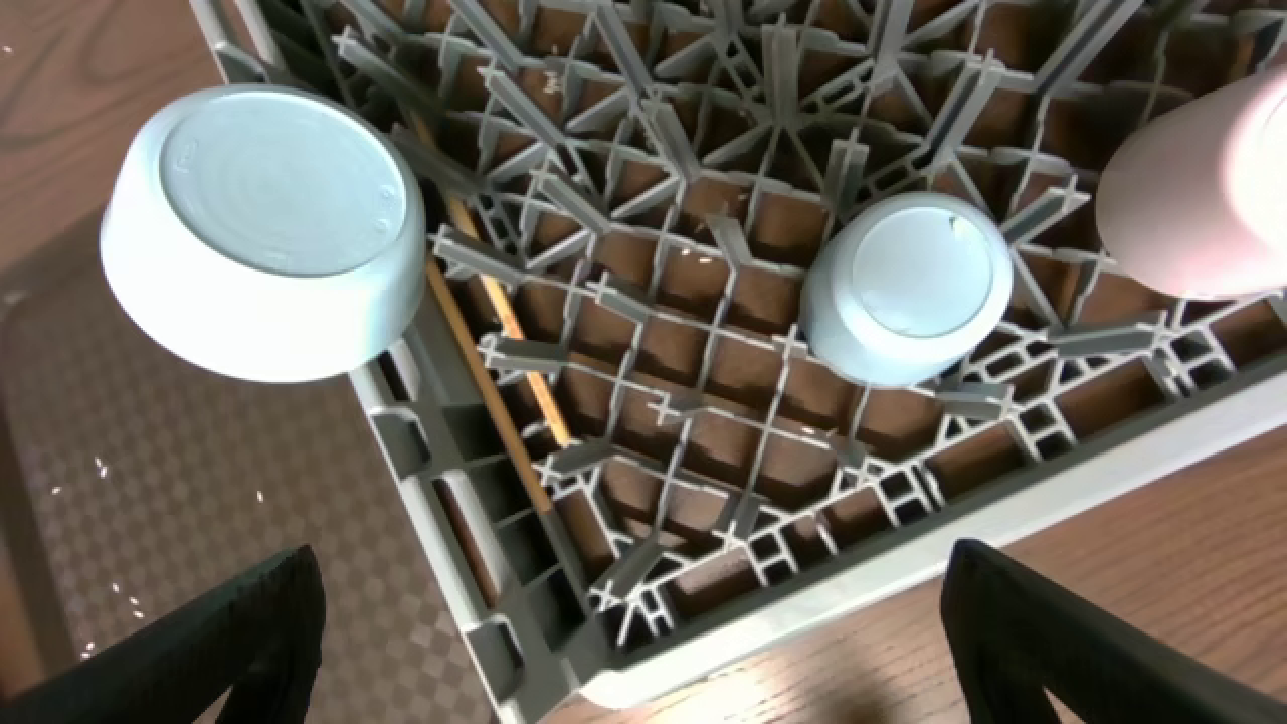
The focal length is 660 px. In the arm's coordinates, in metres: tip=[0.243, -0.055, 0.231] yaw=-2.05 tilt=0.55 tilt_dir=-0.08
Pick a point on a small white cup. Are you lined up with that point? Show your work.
Small white cup: pixel (905, 298)
Going straight down, the gripper lands at: (749, 464)
Gap right in the image ~ 0.058 m
Gap up in the image ~ 0.064 m
Image right, in the arm's axes = (cos(yaw), sin(yaw)) = (cos(-2.05), sin(-2.05)) = (-0.461, -0.887)
Image up, in the arm's axes = (-sin(yaw), cos(yaw)) = (0.887, -0.461)
Move = gap right * image right + gap up * image up = 0.058 * (-0.461, -0.887) + 0.064 * (0.887, -0.461) = (0.030, -0.081) m
Goal = tip + move = (0.243, -0.055) + (0.030, -0.081) = (0.273, -0.136) m
Length of the move = sqrt(0.030**2 + (-0.081)**2) = 0.086 m
Lined up (within 0.02 m)? 0.086 >= 0.02, so no
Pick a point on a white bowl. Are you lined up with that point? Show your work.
White bowl: pixel (262, 244)
Going straight down, the gripper lands at: (749, 464)
Gap right in the image ~ -0.155 m
Gap up in the image ~ 0.083 m
Image right, in the arm's axes = (cos(yaw), sin(yaw)) = (cos(-2.05), sin(-2.05)) = (-0.461, -0.887)
Image up, in the arm's axes = (-sin(yaw), cos(yaw)) = (0.887, -0.461)
Move = gap right * image right + gap up * image up = -0.155 * (-0.461, -0.887) + 0.083 * (0.887, -0.461) = (0.145, 0.099) m
Goal = tip + move = (0.243, -0.055) + (0.145, 0.099) = (0.388, 0.044) m
Length of the move = sqrt(0.145**2 + 0.099**2) = 0.176 m
Lined up (within 0.02 m)? 0.176 >= 0.02, so no
